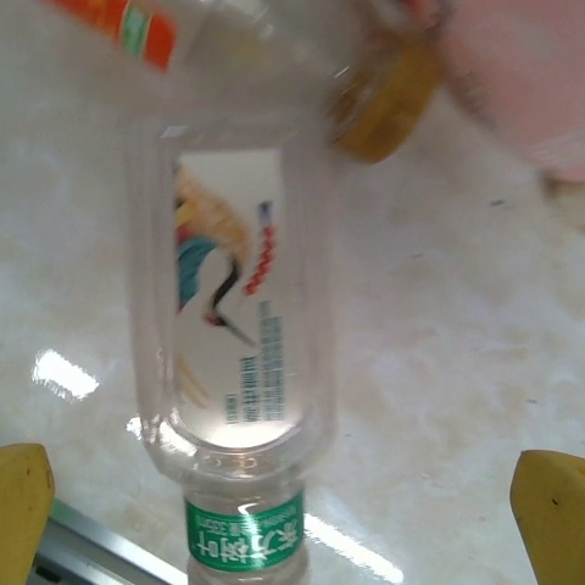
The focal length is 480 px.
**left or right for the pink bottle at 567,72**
Right

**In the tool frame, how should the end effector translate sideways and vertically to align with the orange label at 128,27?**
4.2 cm to the left, 8.1 cm up

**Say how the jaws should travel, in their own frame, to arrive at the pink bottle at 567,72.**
7.9 cm to the right, 7.0 cm up, 7.7 cm forward

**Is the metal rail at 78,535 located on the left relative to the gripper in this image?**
Yes

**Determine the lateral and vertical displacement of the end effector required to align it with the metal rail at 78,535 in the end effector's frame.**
7.8 cm to the left, 9.2 cm down

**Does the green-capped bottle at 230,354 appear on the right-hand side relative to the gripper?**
No

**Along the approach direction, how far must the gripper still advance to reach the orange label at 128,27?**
7.9 cm

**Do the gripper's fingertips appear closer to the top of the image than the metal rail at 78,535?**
Yes

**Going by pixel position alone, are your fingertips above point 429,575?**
Yes

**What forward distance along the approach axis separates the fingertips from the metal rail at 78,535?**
5.5 cm

